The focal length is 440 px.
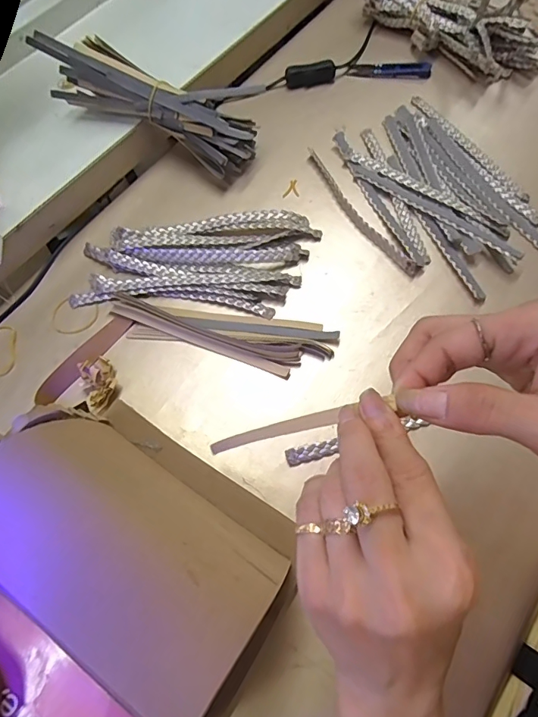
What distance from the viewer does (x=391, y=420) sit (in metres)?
0.193

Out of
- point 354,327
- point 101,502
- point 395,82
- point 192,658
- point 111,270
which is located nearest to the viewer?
point 192,658

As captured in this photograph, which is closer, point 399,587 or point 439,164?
point 399,587

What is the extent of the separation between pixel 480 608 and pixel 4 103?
28.29 inches

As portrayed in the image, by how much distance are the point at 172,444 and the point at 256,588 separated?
0.498 ft

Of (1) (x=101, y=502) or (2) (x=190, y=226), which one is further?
(2) (x=190, y=226)

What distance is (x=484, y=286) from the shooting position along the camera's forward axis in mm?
423

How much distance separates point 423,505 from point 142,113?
48.9 centimetres

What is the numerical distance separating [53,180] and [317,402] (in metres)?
0.364

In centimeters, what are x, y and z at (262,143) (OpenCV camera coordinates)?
(-0.7, -24.8, 51.4)

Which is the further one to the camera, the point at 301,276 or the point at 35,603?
the point at 301,276

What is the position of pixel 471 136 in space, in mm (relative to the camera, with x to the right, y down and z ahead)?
(224, -245, 492)

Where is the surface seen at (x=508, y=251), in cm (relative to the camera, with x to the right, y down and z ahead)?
(22.2, -9.9, 41.2)

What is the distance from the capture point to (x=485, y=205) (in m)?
0.453

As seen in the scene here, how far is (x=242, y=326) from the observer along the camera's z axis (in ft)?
1.376

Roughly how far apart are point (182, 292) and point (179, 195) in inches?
5.31

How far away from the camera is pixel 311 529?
18.2 cm

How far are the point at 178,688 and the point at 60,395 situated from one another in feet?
0.848

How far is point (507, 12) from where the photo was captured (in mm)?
507

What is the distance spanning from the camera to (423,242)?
17.42 inches

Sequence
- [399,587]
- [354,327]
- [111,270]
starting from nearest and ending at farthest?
[399,587] → [354,327] → [111,270]

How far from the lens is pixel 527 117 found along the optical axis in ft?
1.657

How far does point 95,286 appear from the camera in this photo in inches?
17.40
